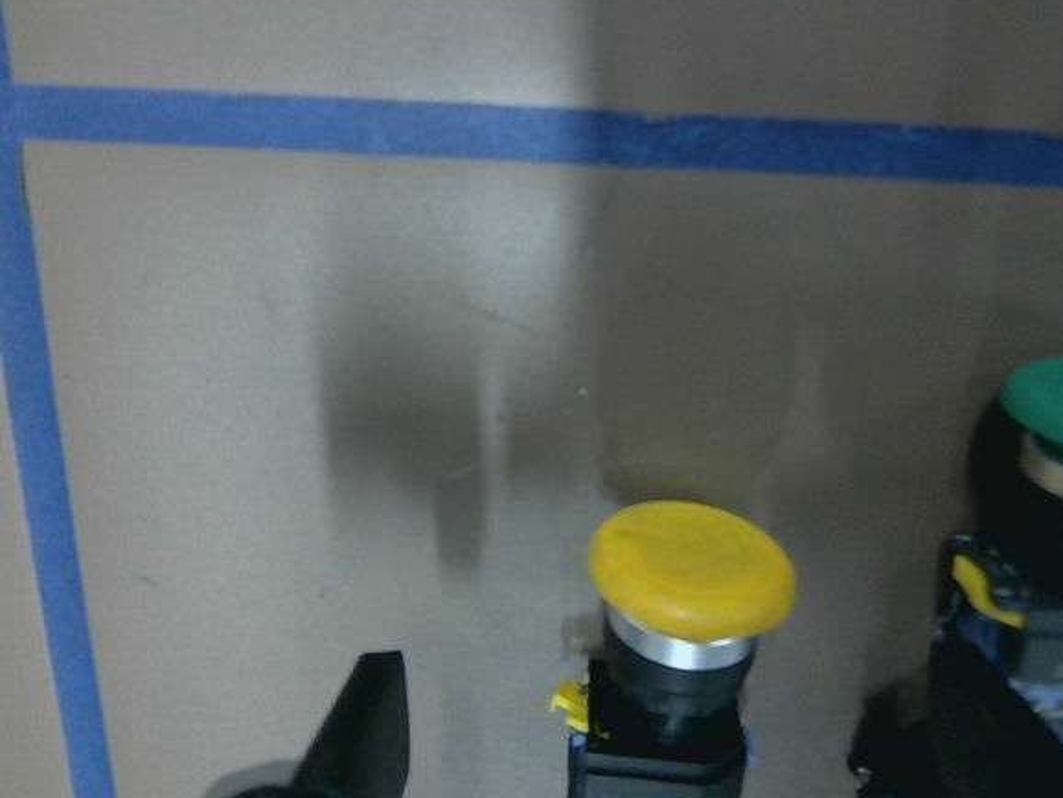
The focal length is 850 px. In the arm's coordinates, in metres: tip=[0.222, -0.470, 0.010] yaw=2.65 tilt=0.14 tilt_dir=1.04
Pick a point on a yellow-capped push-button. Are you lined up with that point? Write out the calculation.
Yellow-capped push-button: at (692, 572)
Where the gripper would land: (659, 665)
Gap right in the picture ≈ 0.005 m
Gap up in the picture ≈ 0.020 m
Picture right, in the arm's axes = (cos(yaw), sin(yaw)) = (cos(2.65), sin(2.65)) = (-0.882, 0.472)
Picture up, in the arm's axes = (-sin(yaw), cos(yaw)) = (-0.472, -0.882)
Move = gap right · picture right + gap up · picture up = 0.005 · (-0.882, 0.472) + 0.020 · (-0.472, -0.882) = (-0.014, -0.015) m
Goal = tip + move = (0.222, -0.470) + (-0.014, -0.015) = (0.208, -0.485) m
Distance to move = √((-0.014)² + (-0.015)²) = 0.021 m
Lined up (within 0.02 m)? 0.021 ≥ 0.02, so no
